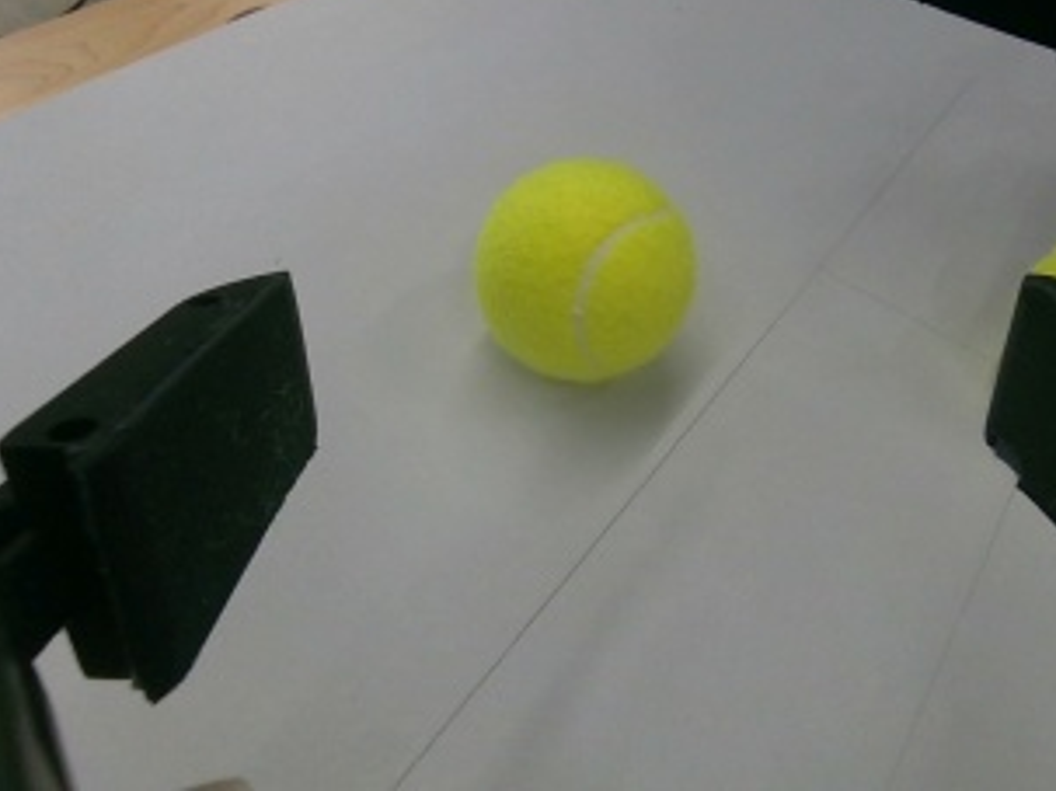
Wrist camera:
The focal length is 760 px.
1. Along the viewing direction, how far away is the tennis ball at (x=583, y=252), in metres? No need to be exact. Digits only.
0.20
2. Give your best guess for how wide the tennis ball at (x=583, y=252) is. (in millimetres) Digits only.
61
